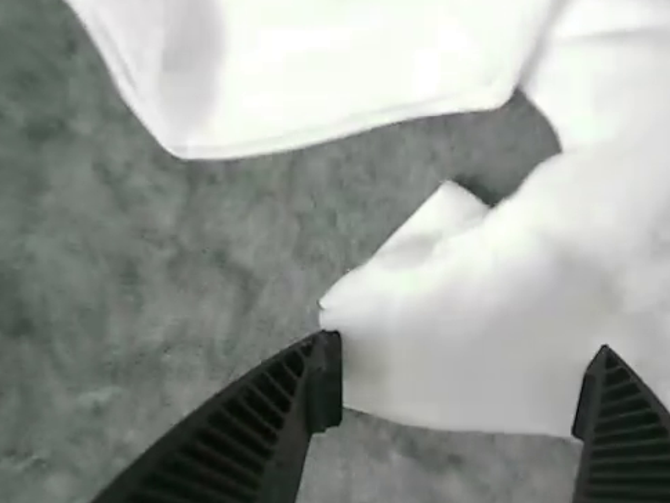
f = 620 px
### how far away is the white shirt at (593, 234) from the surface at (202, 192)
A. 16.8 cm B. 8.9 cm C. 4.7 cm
B

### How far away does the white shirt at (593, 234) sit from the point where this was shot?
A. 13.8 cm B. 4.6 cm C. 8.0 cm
A

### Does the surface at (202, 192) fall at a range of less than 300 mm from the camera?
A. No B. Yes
B

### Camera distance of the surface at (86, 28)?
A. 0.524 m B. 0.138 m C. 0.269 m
B

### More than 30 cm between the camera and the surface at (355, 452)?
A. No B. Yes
A

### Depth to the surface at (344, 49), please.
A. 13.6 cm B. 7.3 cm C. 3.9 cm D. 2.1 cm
A

